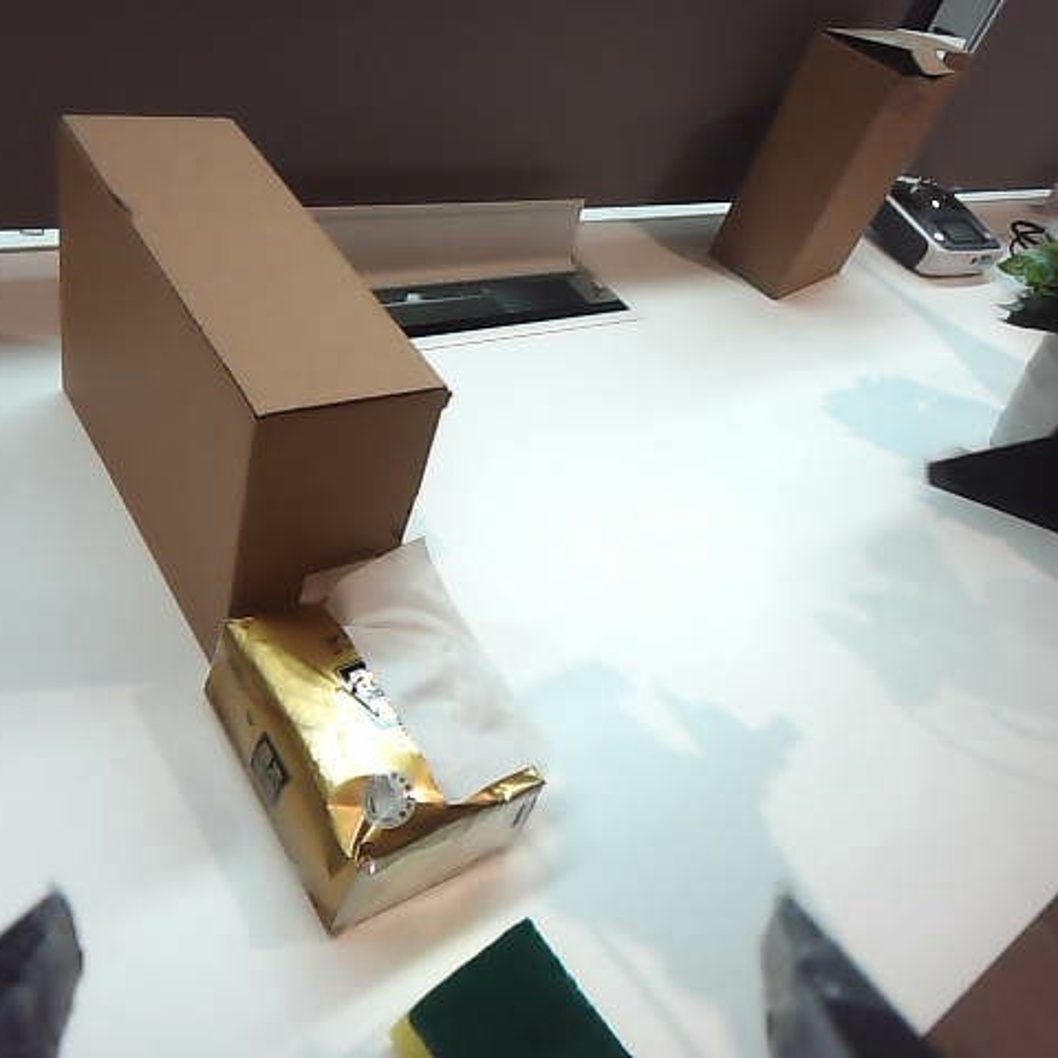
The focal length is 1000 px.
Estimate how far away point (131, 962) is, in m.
0.397
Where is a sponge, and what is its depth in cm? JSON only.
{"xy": [512, 1003], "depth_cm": 40.3}
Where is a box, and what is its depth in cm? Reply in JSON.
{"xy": [865, 98], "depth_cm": 92.9}
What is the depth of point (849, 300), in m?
1.129
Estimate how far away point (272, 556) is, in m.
0.453
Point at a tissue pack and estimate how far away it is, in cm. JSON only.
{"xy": [371, 832], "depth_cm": 40.6}
